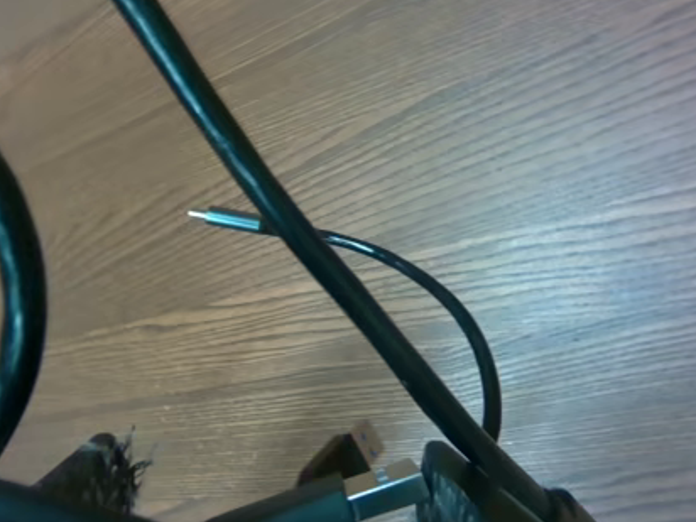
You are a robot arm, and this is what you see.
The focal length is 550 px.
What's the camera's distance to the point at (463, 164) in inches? 16.5
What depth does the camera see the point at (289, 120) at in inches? 19.0
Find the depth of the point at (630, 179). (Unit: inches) 14.9
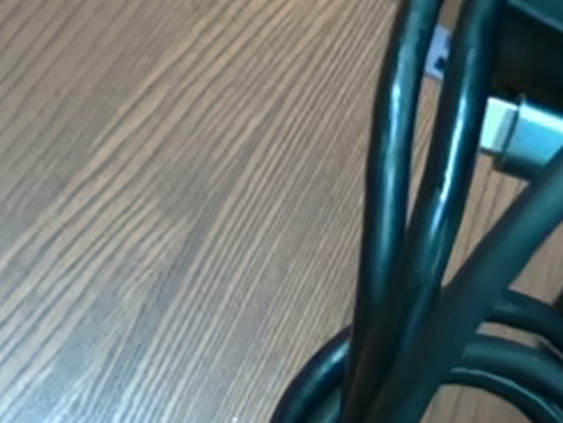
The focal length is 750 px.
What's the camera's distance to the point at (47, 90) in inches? 17.3
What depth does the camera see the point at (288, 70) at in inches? 18.5
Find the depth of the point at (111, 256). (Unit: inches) 15.4
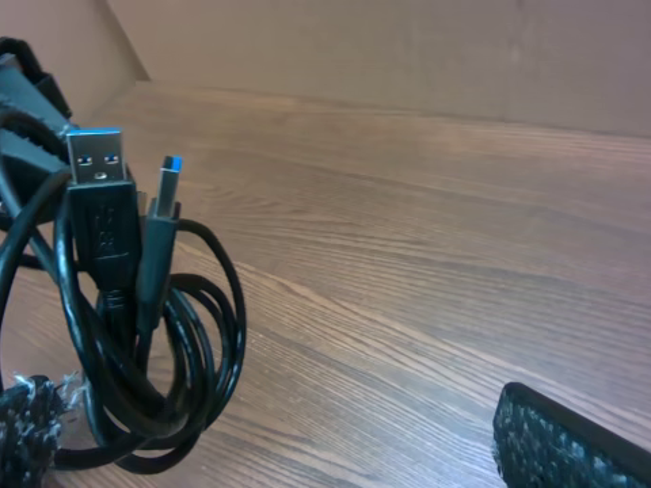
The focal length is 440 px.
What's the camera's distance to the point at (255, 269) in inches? 24.6
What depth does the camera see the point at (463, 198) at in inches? 24.8
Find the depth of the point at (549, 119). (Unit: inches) 26.4
